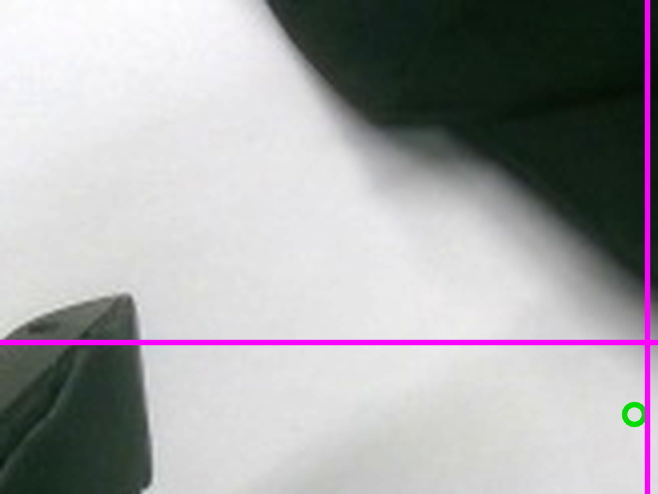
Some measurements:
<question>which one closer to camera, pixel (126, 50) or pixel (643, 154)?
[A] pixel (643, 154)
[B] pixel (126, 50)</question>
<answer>A</answer>
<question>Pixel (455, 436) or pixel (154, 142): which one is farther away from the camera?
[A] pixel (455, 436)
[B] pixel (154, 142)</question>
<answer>B</answer>
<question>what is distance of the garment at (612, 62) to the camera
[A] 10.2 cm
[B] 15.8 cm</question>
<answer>B</answer>
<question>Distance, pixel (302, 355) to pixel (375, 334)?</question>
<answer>1.3 cm</answer>
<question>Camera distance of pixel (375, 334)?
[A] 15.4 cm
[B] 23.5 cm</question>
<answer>A</answer>
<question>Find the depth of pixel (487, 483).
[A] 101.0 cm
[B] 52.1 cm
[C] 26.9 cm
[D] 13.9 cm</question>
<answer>D</answer>
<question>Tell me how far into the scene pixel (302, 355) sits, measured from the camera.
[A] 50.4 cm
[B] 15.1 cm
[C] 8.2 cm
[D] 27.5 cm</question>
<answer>B</answer>
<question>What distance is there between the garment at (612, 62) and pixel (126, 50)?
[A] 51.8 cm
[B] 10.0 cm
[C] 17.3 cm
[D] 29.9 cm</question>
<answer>B</answer>
